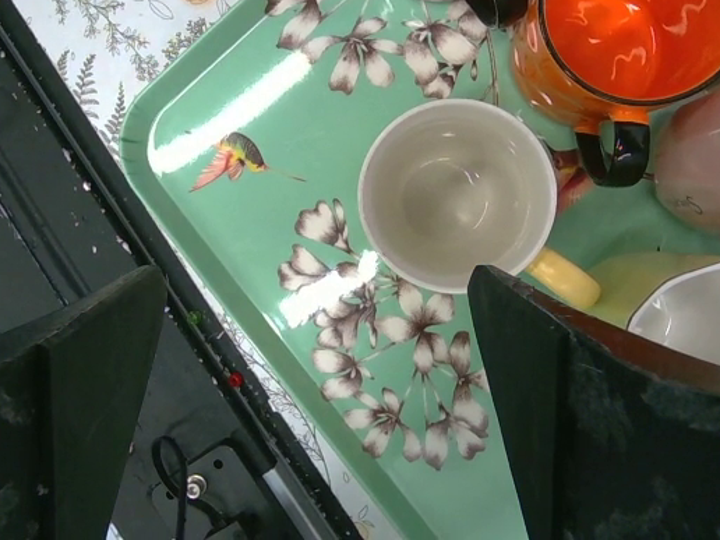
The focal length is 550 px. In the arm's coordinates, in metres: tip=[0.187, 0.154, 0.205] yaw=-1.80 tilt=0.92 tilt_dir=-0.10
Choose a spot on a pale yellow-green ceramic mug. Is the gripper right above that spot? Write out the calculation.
Pale yellow-green ceramic mug: at (694, 303)
Where the gripper would land: (366, 255)
Gap right in the image ≈ 0.152 m
Gap up in the image ≈ -0.019 m
Image right, in the arm's axes = (cos(yaw), sin(yaw)) = (cos(-1.80), sin(-1.80)) = (-0.227, -0.974)
Image up, in the arm's axes = (-sin(yaw), cos(yaw)) = (0.974, -0.227)
Move = gap right · image right + gap up · image up = 0.152 · (-0.227, -0.974) + (-0.019) · (0.974, -0.227) = (-0.053, -0.144) m
Goal = tip + move = (0.187, 0.154) + (-0.053, -0.144) = (0.134, 0.010) m
Distance to move = √((-0.053)² + (-0.144)²) = 0.153 m
Lined up (within 0.02 m)? 0.153 ≥ 0.02, so no
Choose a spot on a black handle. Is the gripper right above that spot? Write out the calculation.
Black handle: at (501, 6)
Where the gripper would land: (366, 255)
Gap right in the image ≈ 0.070 m
Gap up in the image ≈ 0.119 m
Image right, in the arm's axes = (cos(yaw), sin(yaw)) = (cos(-1.80), sin(-1.80)) = (-0.227, -0.974)
Image up, in the arm's axes = (-sin(yaw), cos(yaw)) = (0.974, -0.227)
Move = gap right · image right + gap up · image up = 0.070 · (-0.227, -0.974) + 0.119 · (0.974, -0.227) = (0.100, -0.095) m
Goal = tip + move = (0.187, 0.154) + (0.100, -0.095) = (0.287, 0.059) m
Distance to move = √(0.100² + (-0.095)²) = 0.138 m
Lined up (within 0.02 m)? 0.138 ≥ 0.02, so no
